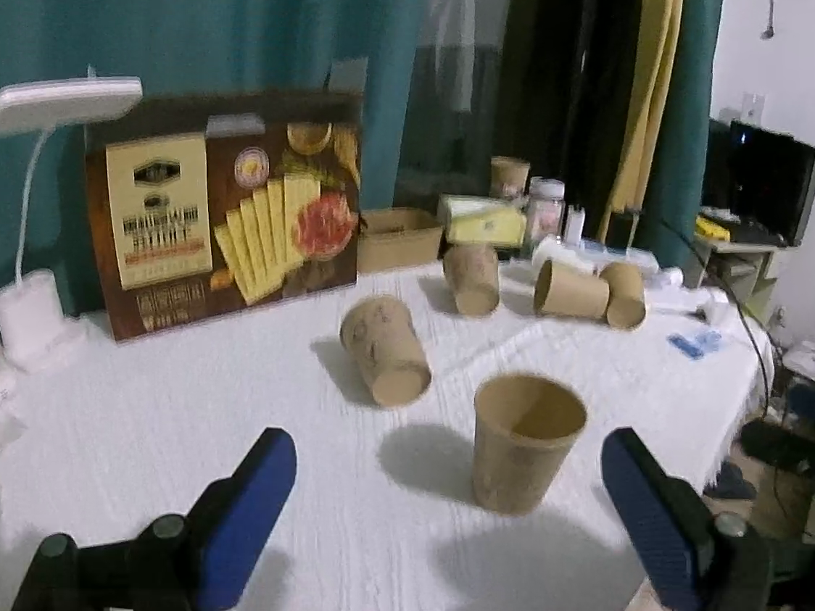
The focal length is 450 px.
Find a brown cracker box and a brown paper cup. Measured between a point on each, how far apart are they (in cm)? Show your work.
Brown cracker box: pixel (228, 232), depth ≈ 45.4 cm
Brown paper cup: pixel (525, 449), depth ≈ 25.4 cm
Offset across the image ≈ 34.1 cm
Depth offset = 45.4 - 25.4 = 20.0 cm
Total distance = sqrt(offset across the image^2 + depth offset^2) = sqrt(34.1^2 + 20.0^2) = 39.5 cm
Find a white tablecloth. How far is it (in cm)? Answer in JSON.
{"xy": [322, 551], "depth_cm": 25.0}
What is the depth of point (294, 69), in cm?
53.9
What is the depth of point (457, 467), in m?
0.33
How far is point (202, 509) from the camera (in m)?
0.08
